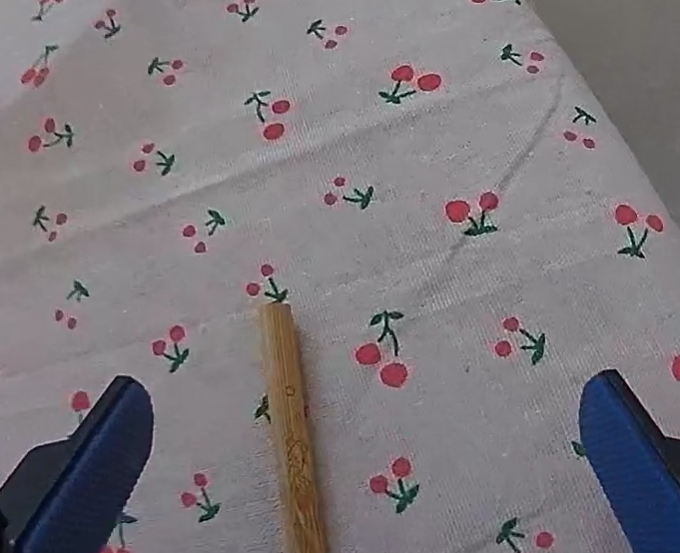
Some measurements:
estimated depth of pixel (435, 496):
5 in
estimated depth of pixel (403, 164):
6 in
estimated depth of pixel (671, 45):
18 in
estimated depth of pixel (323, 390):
6 in
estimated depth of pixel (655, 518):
3 in
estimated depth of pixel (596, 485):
5 in
